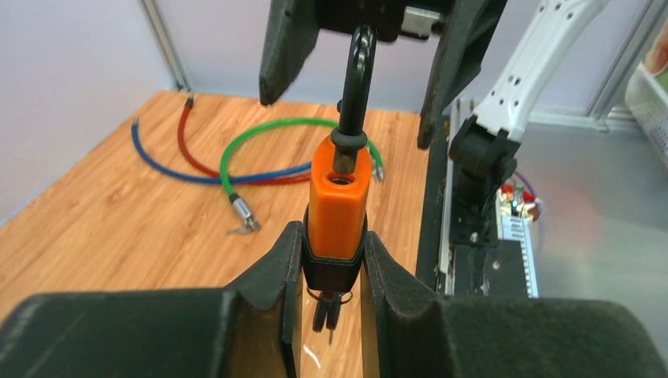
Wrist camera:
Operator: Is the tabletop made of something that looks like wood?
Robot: Yes, it looks like wood.
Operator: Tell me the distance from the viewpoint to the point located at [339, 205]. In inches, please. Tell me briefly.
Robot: That's 3.9in.
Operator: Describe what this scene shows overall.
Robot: A wrist or gripper camera looks out over a wooden table as dark gripper fingers hold an orange and black piece upright. Other black mechanical parts reach in from the top, and coloured hoses or cables lie on the wood. A white and black arm-like device stands to the right, with a grey floor beyond the table.
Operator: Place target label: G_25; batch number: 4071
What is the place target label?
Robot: G_25
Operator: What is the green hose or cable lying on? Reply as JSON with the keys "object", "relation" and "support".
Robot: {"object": "green hose or cable", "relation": "on", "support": "wooden table"}
